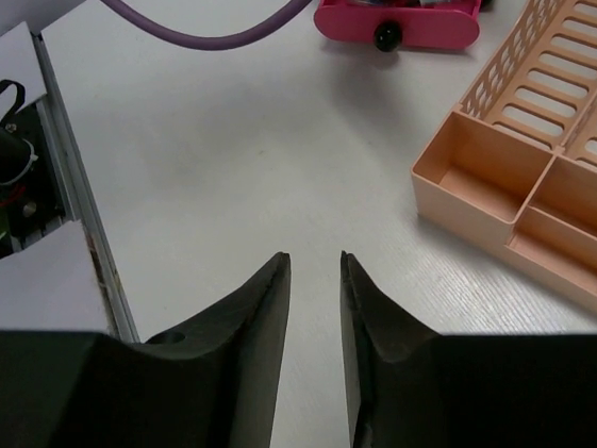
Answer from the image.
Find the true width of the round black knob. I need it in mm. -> 28 millimeters
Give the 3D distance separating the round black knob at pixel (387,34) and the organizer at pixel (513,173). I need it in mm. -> 196 millimeters
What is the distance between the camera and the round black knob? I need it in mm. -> 426 millimeters
